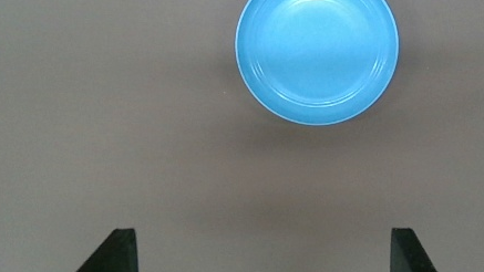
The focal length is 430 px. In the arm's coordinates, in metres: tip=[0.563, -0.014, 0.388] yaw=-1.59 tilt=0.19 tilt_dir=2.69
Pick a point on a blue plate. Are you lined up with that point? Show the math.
Blue plate: pixel (317, 31)
Where the gripper would land: (308, 44)
Gap right in the image ≈ 0.011 m
Gap up in the image ≈ 0.016 m
Image right, in the arm's axes = (cos(yaw), sin(yaw)) = (cos(-1.59), sin(-1.59)) = (-0.019, -1.000)
Image up, in the arm's axes = (-sin(yaw), cos(yaw)) = (1.000, -0.019)
Move = gap right × image right + gap up × image up = 0.011 × (-0.019, -1.000) + 0.016 × (1.000, -0.019) = (0.016, -0.011) m
New position = tip + move = (0.563, -0.014) + (0.016, -0.011) = (0.579, -0.025) m
Length of the move = √(0.016² + (-0.011)²) = 0.019 m
Lined up (within 0.02 m)? 0.019 < 0.02, so yes
